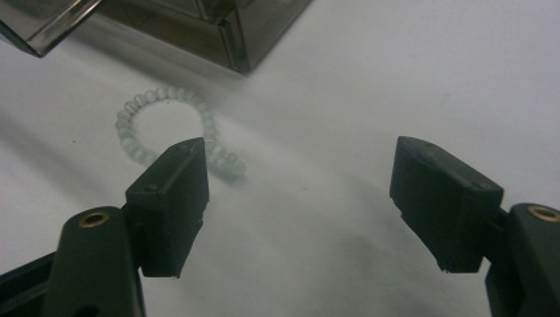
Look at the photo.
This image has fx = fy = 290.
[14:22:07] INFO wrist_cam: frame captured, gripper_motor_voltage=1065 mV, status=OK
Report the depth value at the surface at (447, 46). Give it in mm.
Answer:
152 mm.
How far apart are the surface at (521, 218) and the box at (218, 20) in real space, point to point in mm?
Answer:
119 mm.
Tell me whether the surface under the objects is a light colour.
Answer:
Yes, the surface is whitish.
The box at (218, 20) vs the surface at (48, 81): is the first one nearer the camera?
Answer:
Yes.
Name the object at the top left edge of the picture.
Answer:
A smoky clear plastic container
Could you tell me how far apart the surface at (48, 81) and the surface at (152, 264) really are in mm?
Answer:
153 mm.
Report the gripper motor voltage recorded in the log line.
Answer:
The gripper motor voltage was 1065 mV.
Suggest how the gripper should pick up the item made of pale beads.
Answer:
Pinch a few beads gently
